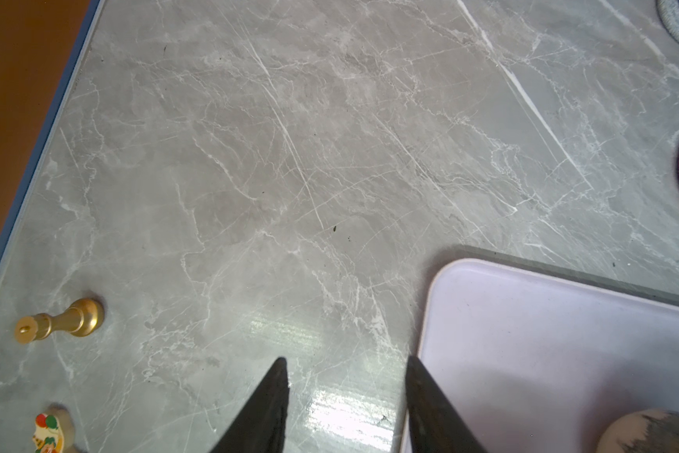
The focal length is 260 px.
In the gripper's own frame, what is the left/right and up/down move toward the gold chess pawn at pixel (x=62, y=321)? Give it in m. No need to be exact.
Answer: Left: 0.22 metres, then down: 0.07 metres.
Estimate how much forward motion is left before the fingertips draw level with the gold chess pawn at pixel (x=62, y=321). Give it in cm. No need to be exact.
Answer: 9 centimetres.
